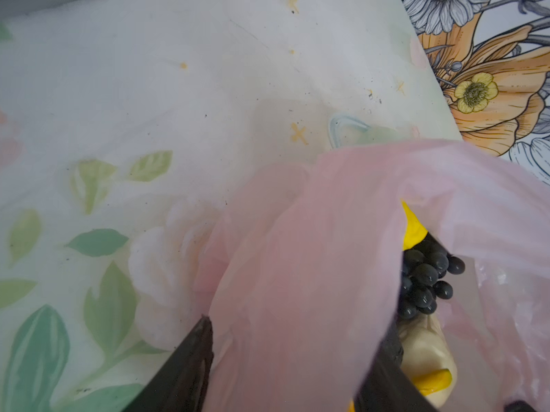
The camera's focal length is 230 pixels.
What distance separates the spot at <200, 299> from the camera (inches)? Just the number. 6.6
I need to know: is the spot at <532, 68> nearer the camera than the spot at <194, 310> is? Yes or no? no
Distance of the spot at <40, 227> from camera < 10 inches? Yes or no? yes
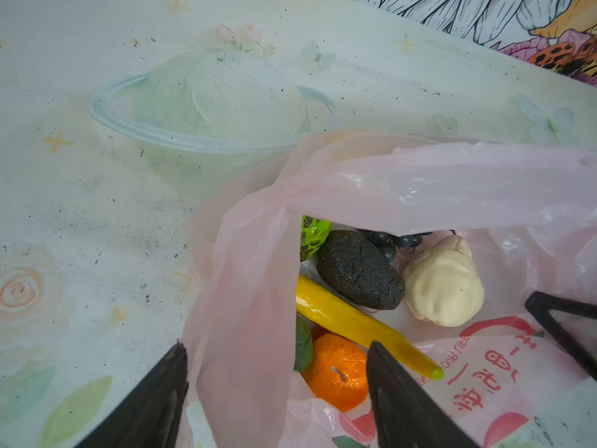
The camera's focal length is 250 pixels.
What distance separates the spot at <453, 273> from the camera (inches)? Just the number. 9.1
I need to know: is the spot at <420, 113> nearer the camera than the spot at <305, 129> is? Yes or no? no
Distance of the spot at <172, 246> from camera < 4 inches? Yes or no? no
